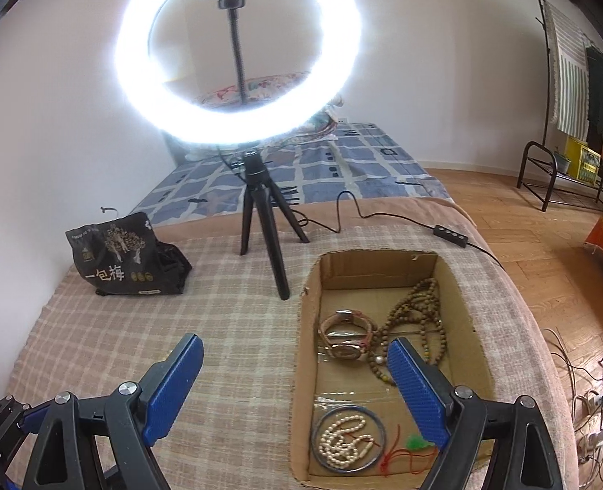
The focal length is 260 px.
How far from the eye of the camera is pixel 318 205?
55.4cm

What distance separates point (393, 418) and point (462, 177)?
1718 millimetres

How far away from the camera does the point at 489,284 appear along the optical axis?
318 mm

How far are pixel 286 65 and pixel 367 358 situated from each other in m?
1.505

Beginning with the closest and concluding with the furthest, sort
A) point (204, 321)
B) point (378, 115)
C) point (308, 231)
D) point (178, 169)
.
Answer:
1. point (204, 321)
2. point (308, 231)
3. point (178, 169)
4. point (378, 115)

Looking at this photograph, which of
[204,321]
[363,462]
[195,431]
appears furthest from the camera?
[204,321]

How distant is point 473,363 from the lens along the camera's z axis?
0.624 ft

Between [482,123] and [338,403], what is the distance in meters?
1.926

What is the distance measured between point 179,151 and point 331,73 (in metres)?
1.069

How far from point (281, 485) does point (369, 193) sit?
0.597m

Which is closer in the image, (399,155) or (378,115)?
(399,155)

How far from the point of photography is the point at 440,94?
1.254 m

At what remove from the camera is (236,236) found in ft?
1.619

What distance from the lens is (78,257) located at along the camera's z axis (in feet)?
1.151

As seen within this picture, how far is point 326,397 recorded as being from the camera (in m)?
0.229

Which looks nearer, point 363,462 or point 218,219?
point 363,462

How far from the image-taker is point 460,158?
1.493 meters

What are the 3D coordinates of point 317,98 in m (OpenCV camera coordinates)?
(0.019, -0.164, 0.252)

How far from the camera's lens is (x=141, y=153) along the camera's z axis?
0.827m

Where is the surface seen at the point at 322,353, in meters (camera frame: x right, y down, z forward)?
(0.025, 0.123, 0.274)

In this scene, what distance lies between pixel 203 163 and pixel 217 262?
0.762 metres

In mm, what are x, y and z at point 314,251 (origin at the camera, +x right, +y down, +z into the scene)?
(21, 11, 430)

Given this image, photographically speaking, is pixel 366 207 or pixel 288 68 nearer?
pixel 366 207
